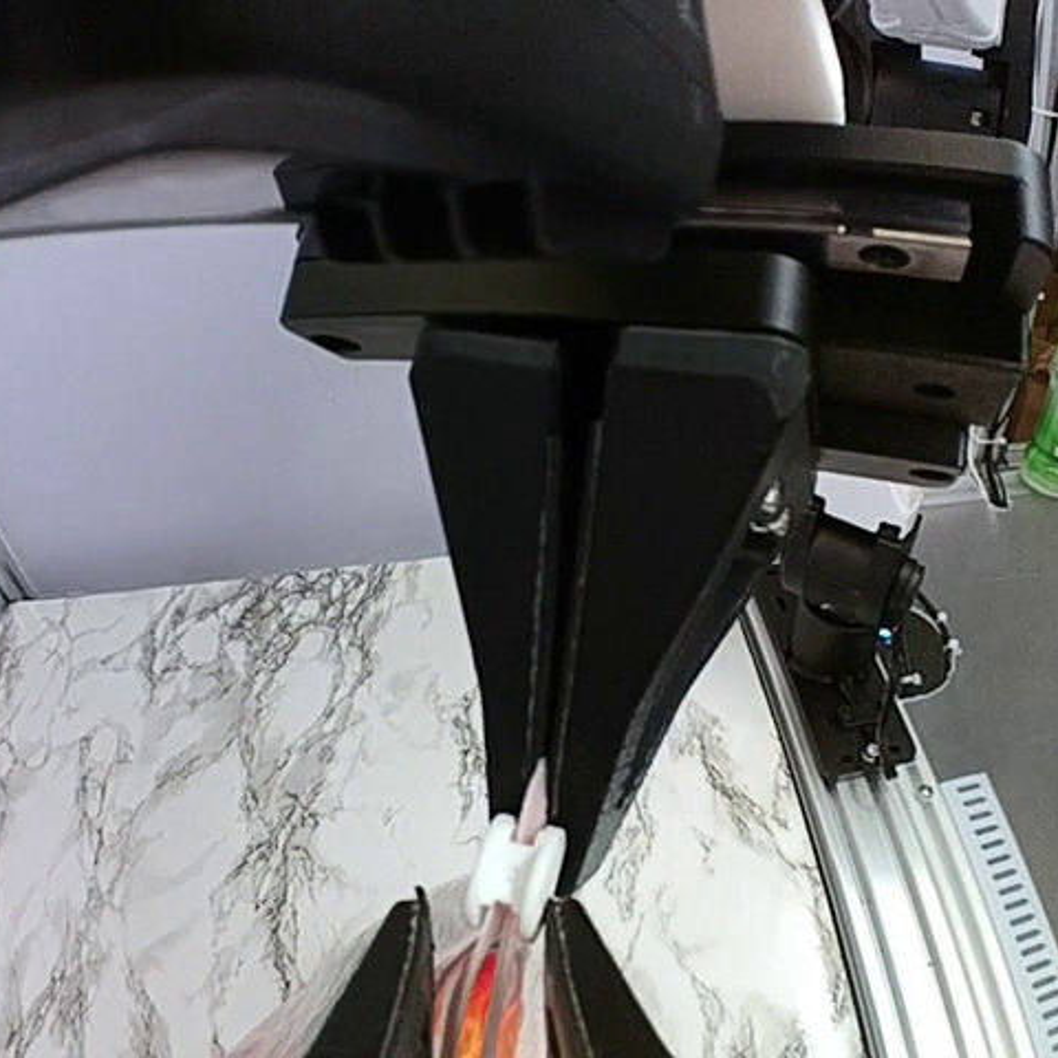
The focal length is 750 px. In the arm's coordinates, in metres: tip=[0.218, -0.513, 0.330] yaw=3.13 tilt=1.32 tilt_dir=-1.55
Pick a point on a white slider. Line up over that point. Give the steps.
White slider: at (519, 876)
Spot straight below the gripper: (487, 931)
Gap right in the image ≈ 0.005 m
Gap up in the image ≈ 0.003 m
Image right, in the arm's axes = (cos(yaw), sin(yaw)) = (cos(3.13), sin(3.13)) = (-1.000, 0.012)
Image up, in the arm's axes = (-sin(yaw), cos(yaw)) = (-0.012, -1.000)
Move = gap right × image right + gap up × image up = 0.005 × (-1.000, 0.012) + 0.003 × (-0.012, -1.000) = (-0.005, -0.003) m
New position = tip + move = (0.218, -0.513) + (-0.005, -0.003) = (0.213, -0.516) m
Length of the move = √((-0.005)² + (-0.003)²) = 0.006 m
Lined up before moving (within 0.02 m)? 0.006 < 0.02, so yes
